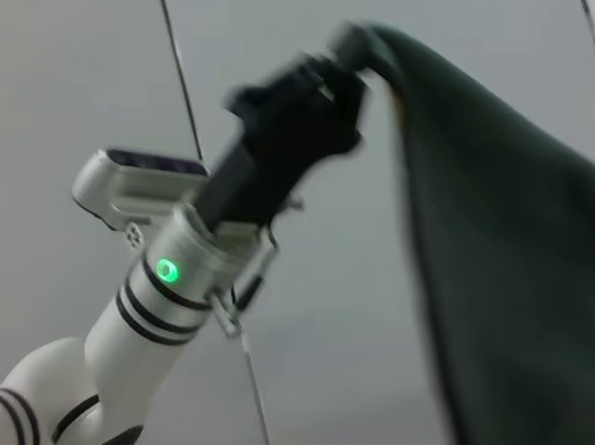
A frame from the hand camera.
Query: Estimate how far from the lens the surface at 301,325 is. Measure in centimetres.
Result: about 76.3 centimetres
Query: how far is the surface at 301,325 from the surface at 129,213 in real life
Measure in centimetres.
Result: about 22.4 centimetres
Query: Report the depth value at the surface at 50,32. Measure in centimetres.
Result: about 77.7 centimetres
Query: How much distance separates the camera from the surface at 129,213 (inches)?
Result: about 23.3 inches
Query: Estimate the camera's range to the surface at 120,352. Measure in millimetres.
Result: about 559 millimetres
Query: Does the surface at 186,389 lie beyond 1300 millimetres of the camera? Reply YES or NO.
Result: NO
